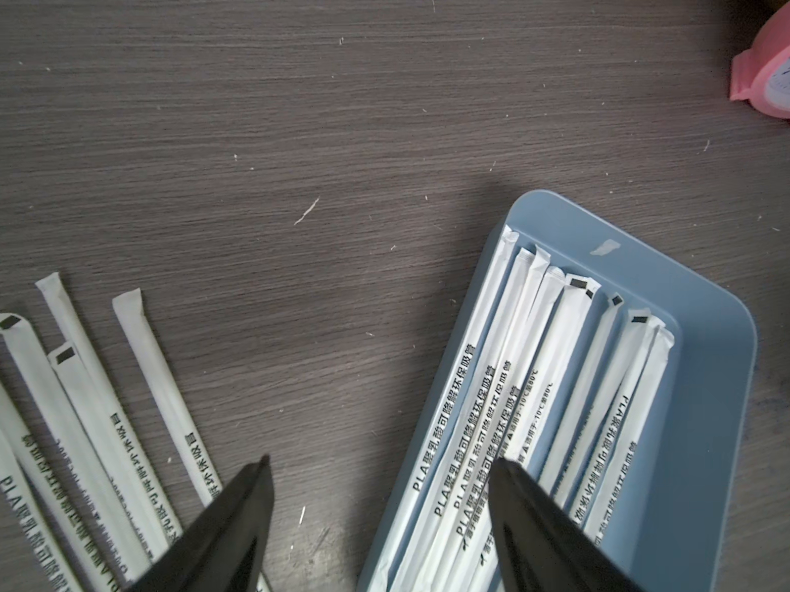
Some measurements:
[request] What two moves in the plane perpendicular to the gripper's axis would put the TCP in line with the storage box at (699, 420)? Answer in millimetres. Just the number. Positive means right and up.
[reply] (217, -83)
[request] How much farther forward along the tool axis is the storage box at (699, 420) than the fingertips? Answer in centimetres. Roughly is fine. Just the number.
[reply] 10
